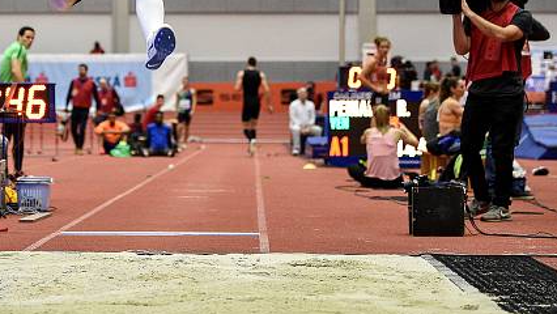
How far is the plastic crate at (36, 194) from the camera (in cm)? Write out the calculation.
Edges: (33, 175), (33, 212)
True size ≈ 30.2 cm
Size in the image = 212 - 175 = 37 px
Focal length ≈ 1350 px
Depth = focal length × true size / size in the image = 1350 × 30.2 / 37 = 1101.9 cm
